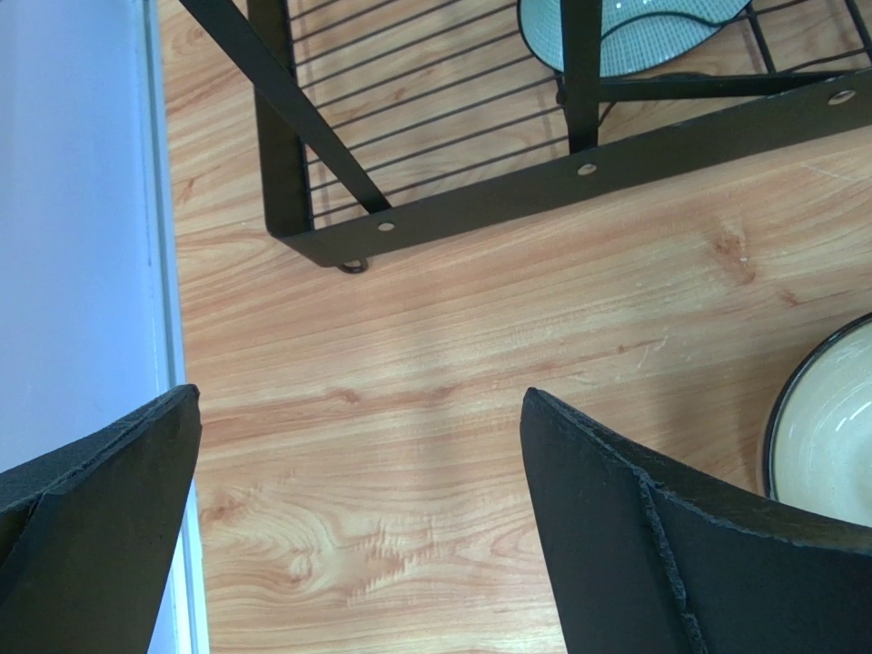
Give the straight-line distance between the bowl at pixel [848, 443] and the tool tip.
About 22.1 centimeters straight-line.

